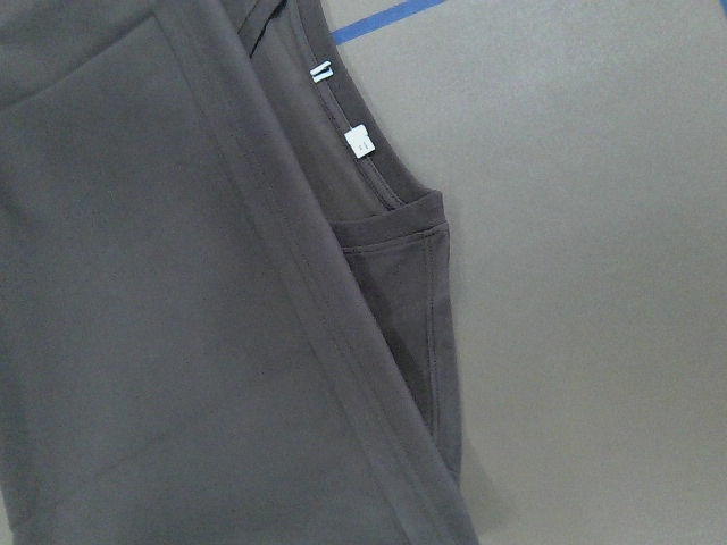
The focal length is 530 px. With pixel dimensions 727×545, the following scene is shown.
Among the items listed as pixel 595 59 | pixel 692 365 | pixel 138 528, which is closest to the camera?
pixel 692 365

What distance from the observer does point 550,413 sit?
0.276m

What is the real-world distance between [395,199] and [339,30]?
0.389 ft

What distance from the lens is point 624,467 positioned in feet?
0.867

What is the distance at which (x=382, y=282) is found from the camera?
0.306 m

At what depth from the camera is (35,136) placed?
14.08 inches

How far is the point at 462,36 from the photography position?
1.019 ft

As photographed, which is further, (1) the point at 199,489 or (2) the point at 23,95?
(2) the point at 23,95

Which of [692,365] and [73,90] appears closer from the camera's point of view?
[692,365]

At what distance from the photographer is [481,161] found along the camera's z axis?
30.0cm

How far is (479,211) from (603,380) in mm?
111

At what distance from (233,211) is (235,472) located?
0.504 feet

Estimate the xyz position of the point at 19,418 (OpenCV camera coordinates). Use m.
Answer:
(-0.227, 0.097, 0.344)

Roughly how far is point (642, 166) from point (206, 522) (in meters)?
0.314

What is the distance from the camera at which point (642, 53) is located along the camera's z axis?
28.2cm

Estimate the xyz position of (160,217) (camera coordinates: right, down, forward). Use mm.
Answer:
(-129, -34, 333)

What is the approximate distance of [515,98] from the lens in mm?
299

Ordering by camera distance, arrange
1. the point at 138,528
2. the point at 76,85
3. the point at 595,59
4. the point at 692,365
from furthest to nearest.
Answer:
1. the point at 76,85
2. the point at 138,528
3. the point at 595,59
4. the point at 692,365

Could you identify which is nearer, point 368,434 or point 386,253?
point 368,434

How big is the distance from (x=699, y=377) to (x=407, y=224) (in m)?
0.168

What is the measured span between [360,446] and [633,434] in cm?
14.0

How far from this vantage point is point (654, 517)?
0.847ft

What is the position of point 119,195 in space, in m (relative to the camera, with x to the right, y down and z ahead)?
(-0.160, -0.049, 0.343)
